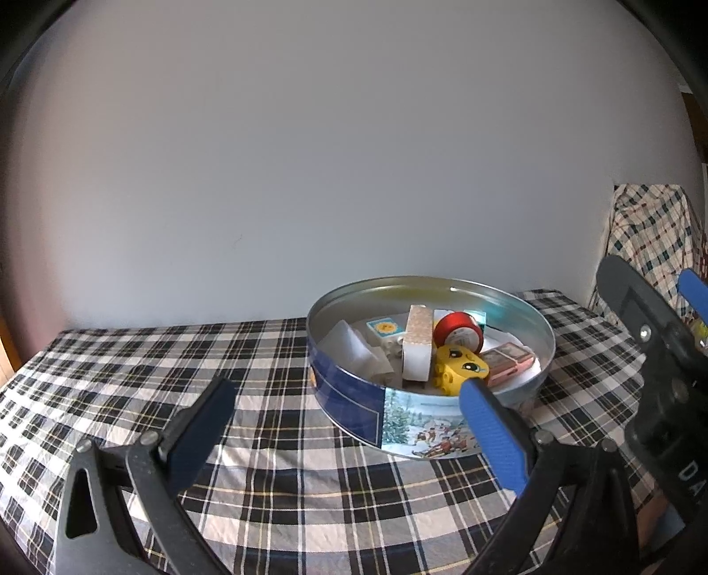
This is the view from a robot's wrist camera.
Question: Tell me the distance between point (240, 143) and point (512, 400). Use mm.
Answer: 444

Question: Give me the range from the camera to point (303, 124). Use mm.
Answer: 328

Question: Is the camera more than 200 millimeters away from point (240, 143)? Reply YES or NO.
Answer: YES.

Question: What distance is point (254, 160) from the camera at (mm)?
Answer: 342

